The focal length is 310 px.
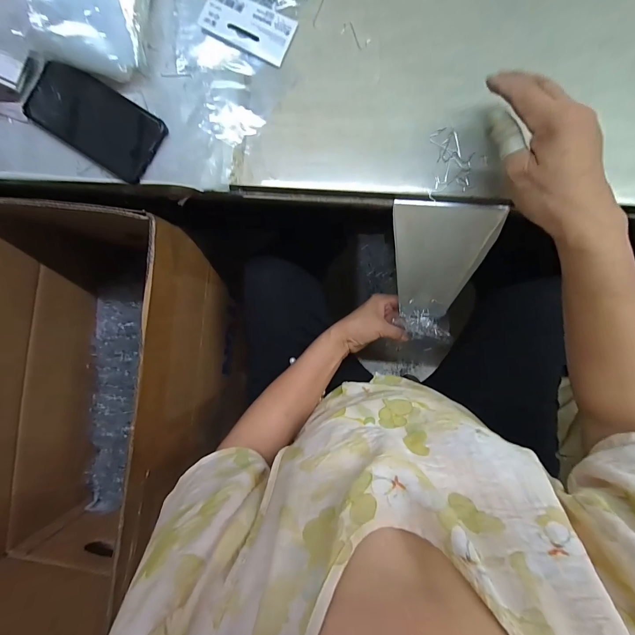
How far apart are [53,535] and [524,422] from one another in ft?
2.966

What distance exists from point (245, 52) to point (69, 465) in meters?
0.821

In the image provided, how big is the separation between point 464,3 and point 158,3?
33.7 centimetres

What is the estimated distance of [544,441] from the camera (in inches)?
18.67

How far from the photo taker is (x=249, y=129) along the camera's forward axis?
0.350m

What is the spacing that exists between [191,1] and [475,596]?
1.926 ft

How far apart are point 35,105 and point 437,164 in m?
0.477

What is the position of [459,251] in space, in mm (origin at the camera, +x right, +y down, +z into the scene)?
(167, -78, 364)

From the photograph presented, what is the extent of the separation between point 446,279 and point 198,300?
14.81 inches

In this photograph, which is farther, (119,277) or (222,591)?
(119,277)

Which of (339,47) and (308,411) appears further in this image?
(308,411)

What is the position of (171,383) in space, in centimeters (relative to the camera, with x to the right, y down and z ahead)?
(-20.8, 9.4, 43.9)

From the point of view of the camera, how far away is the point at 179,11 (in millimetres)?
353

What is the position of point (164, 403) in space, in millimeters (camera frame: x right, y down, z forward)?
(-211, 119, 427)

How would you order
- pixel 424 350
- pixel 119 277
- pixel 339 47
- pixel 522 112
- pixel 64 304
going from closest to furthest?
1. pixel 522 112
2. pixel 339 47
3. pixel 64 304
4. pixel 119 277
5. pixel 424 350

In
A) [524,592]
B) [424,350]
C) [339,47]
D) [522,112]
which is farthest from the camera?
[424,350]

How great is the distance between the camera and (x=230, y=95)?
35.2 cm

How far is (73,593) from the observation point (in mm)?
623

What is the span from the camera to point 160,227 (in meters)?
0.388

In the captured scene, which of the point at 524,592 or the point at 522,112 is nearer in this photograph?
the point at 524,592

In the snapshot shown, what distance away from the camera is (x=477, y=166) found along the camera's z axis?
316 mm

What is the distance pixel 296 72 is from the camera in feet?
1.124

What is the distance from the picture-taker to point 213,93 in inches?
13.97
